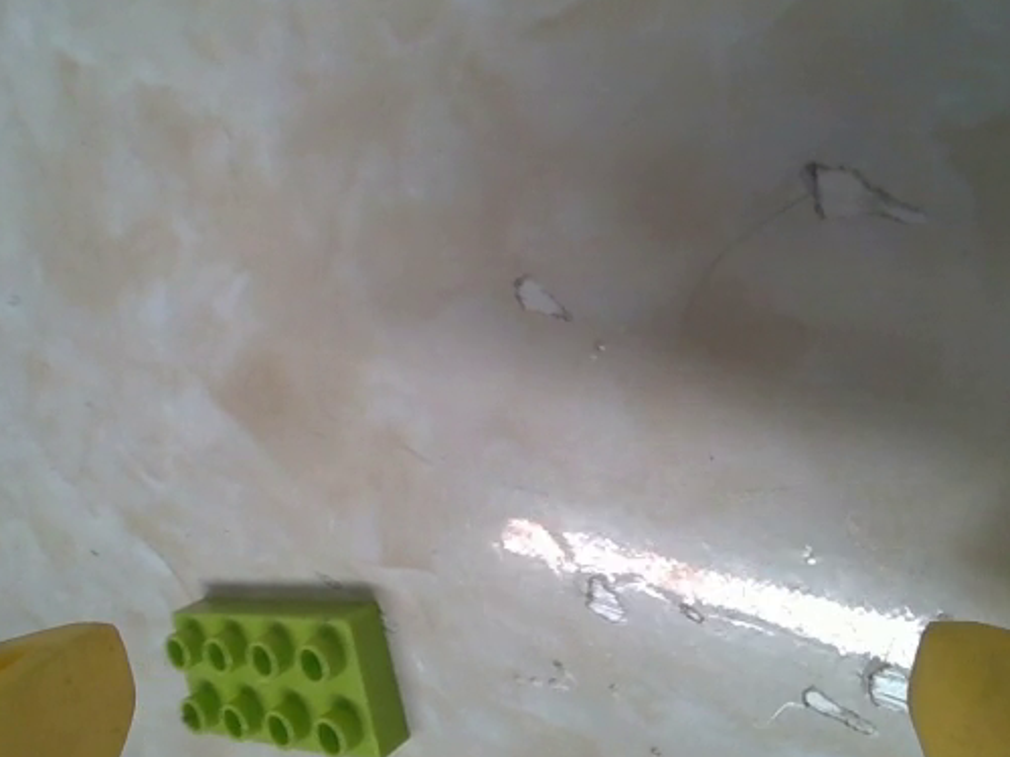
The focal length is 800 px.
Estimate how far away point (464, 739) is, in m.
0.164
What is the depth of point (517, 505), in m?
0.147
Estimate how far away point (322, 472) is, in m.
0.173
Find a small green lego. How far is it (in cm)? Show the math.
Pixel: (294, 677)
Opposite edges: (286, 605), (288, 748)
Apparent span = √((288 - 286)² + (748 - 605)²) = 143 px
Actual span ≈ 3.2 cm
Depth = focal length · actual span / apparent span = 800 · 3.2 / 143 = 17.9 cm
